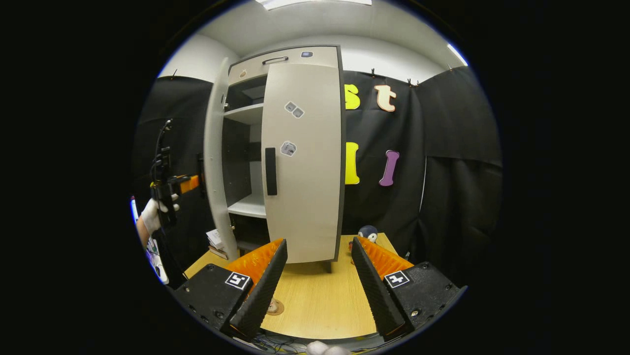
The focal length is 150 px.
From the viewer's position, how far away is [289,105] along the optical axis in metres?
0.407

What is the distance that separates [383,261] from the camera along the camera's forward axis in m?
0.095

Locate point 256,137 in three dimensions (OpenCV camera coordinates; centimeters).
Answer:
(-34.7, -34.8, 77.9)

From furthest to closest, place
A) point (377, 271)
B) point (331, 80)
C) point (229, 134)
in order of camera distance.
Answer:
point (229, 134), point (331, 80), point (377, 271)

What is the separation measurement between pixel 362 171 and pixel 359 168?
30 millimetres

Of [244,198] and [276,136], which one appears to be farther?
[244,198]

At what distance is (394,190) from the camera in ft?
3.478

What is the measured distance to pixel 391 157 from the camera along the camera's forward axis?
993 millimetres

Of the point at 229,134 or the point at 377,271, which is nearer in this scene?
the point at 377,271

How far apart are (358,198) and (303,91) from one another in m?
0.914

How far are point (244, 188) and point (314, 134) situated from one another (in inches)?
21.72

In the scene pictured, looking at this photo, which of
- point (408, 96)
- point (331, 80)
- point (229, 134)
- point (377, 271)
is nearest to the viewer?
point (377, 271)

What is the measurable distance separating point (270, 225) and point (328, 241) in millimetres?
224

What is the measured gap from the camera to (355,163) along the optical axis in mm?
1025

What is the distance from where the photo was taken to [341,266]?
63.5cm

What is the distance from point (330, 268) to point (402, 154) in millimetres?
1021

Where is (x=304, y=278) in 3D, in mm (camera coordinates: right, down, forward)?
(-47, 455, 549)

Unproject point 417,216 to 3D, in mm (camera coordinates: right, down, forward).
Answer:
(920, 279, 1079)

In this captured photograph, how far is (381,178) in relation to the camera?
1044 millimetres

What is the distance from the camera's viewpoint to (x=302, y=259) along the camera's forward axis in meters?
0.552

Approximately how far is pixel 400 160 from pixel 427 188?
0.366 metres

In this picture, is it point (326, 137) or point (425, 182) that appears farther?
point (425, 182)

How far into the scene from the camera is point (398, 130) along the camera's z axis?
92.9 cm
